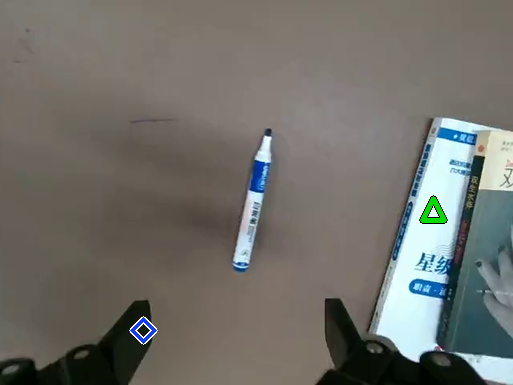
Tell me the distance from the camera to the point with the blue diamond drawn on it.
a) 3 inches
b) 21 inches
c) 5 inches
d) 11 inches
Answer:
c) 5 inches
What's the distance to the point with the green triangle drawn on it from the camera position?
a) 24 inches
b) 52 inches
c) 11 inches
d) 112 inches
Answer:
c) 11 inches
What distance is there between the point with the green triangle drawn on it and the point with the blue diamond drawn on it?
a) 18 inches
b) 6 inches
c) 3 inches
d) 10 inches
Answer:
d) 10 inches
